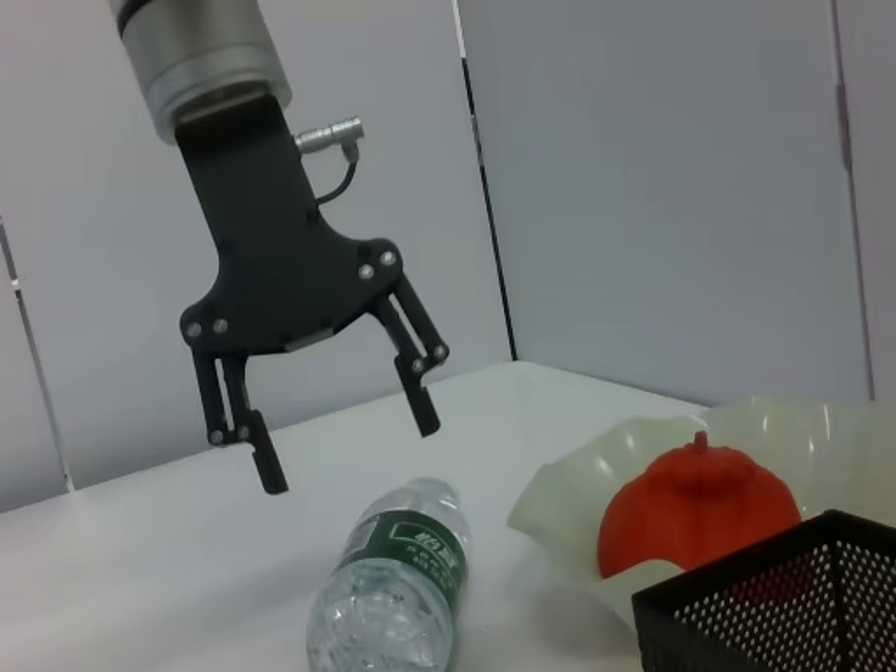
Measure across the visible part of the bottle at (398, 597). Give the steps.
Real size ≈ 5.8 cm
Edge pixels: (322, 586), (458, 607)
Size in pixels = √((458 - 322)² + (607 - 586)²) = 138 px
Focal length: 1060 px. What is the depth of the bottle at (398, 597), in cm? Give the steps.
Depth = focal length × real size / size in pixels = 1060 × 5.8 / 138 = 44.6 cm
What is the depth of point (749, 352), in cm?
70.5
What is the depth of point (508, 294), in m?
0.976
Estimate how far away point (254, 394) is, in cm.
91.0
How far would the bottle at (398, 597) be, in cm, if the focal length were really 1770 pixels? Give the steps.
Depth = focal length × real size / size in pixels = 1770 × 5.8 / 138 = 74.4 cm
